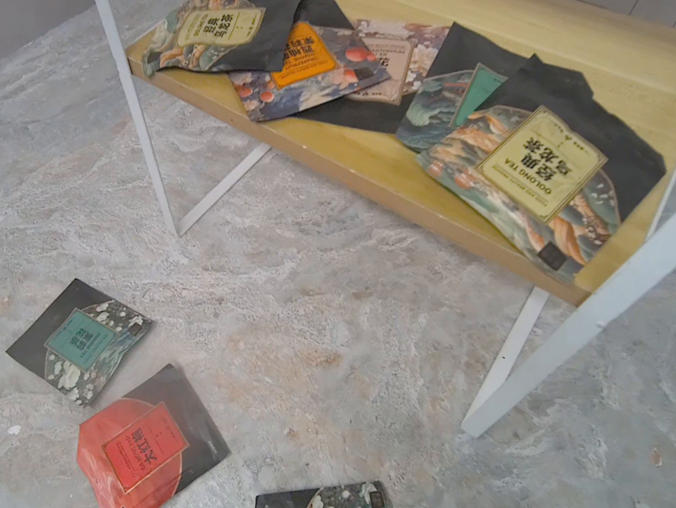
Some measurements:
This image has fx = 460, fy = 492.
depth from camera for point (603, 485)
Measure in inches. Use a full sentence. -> In this image, the depth of point (603, 485) is roughly 12.3 inches.
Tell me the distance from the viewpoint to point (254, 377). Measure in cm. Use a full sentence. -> Point (254, 377) has a depth from the camera of 33.7 centimeters.
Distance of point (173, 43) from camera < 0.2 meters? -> No.
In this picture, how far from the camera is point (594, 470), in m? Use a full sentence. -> From the viewpoint of this photo, point (594, 470) is 0.317 meters away.
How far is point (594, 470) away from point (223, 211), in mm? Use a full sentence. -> Measured point to point, point (594, 470) and point (223, 211) are 346 millimeters apart.
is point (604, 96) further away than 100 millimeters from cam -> Yes.
